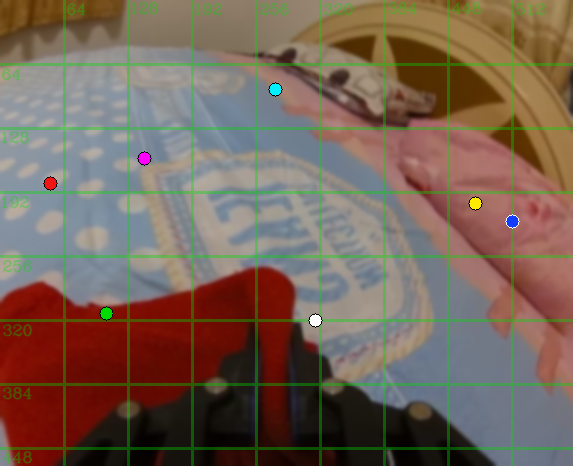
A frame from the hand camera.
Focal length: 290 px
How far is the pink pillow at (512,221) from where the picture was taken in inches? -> 15.9 inches.
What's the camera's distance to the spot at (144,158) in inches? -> 12.1 inches.
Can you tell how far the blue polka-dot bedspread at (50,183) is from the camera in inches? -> 9.0 inches.
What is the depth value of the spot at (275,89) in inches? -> 27.2 inches.
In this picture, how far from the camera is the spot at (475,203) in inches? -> 17.2 inches.
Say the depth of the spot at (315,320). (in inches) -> 9.1 inches.
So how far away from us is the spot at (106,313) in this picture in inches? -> 5.8 inches.
